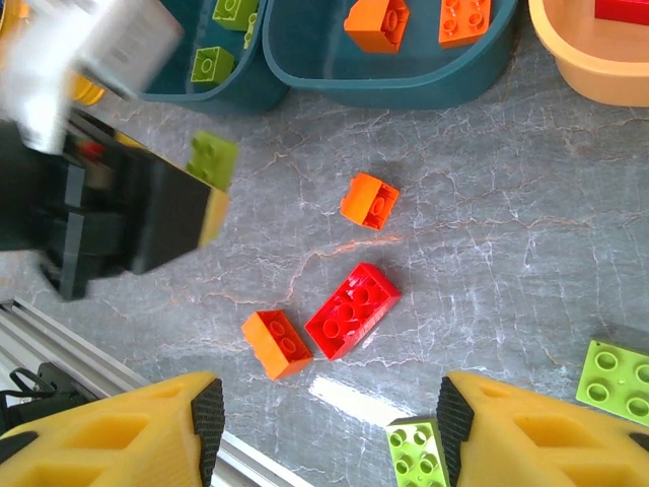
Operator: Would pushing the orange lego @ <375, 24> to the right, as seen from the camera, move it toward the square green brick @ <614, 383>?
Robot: yes
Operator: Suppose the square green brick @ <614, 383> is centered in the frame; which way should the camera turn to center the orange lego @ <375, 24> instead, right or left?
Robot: left
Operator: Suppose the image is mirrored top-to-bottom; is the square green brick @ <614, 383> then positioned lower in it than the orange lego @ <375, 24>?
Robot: no
